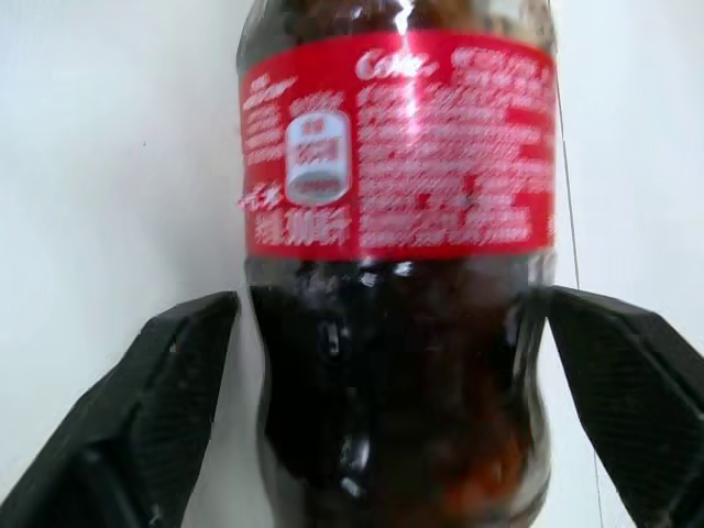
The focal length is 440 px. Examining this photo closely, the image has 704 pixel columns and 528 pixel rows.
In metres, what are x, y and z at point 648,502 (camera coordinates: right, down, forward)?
(0.048, 0.038, 0.067)

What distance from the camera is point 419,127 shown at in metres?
0.062

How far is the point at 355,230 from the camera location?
0.217 feet

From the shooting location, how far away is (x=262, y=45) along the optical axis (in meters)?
0.073

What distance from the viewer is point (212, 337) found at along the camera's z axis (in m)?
0.081

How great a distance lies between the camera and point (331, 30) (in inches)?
2.55

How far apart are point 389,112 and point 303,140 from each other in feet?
0.047

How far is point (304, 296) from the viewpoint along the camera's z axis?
7.0 cm

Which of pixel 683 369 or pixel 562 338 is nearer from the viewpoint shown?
pixel 683 369

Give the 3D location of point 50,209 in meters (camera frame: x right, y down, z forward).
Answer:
(-0.061, -0.011, 0.087)

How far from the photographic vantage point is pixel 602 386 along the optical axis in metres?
0.076

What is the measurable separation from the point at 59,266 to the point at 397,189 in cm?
7.2

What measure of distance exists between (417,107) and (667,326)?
0.178 feet

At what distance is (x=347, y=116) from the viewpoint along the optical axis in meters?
0.065

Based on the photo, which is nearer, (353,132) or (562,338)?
(353,132)

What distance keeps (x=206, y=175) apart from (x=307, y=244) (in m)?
0.043

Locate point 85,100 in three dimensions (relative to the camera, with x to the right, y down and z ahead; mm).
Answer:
(-55, -35, 90)

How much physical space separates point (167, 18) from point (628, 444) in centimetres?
12.3

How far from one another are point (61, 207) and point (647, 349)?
0.364ft

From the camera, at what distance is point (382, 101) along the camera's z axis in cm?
6.3
